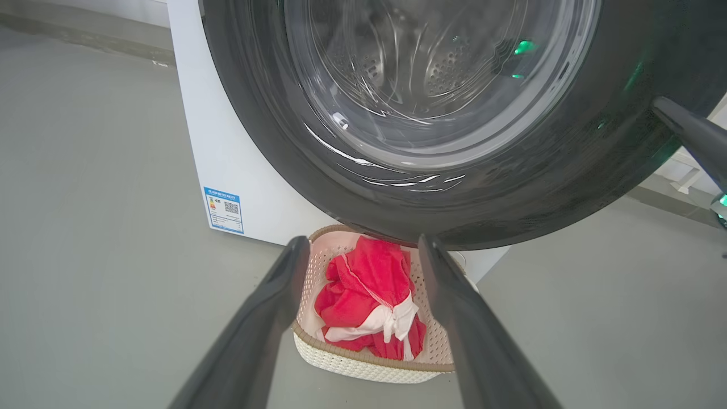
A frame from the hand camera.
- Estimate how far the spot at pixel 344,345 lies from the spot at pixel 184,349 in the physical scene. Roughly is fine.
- I'd say 0.25 m.
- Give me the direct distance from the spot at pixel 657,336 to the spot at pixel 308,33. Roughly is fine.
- They're about 1.06 m apart.
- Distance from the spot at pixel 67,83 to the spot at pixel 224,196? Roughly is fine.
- Looks like 0.90 m.
